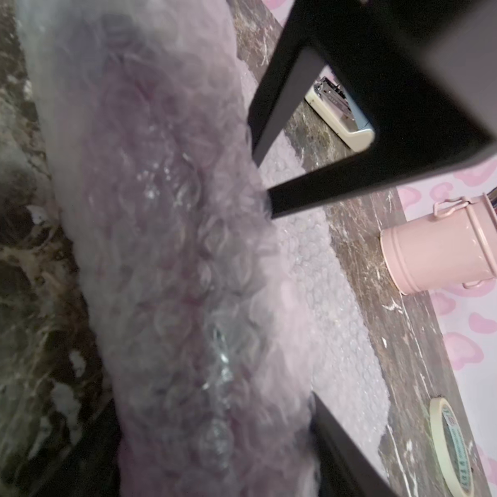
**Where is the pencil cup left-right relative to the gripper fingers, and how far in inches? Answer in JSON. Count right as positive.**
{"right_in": 10.9}

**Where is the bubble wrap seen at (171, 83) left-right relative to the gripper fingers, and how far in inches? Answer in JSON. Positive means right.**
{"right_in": -0.4}

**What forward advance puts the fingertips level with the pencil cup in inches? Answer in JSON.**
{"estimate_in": 9.1}

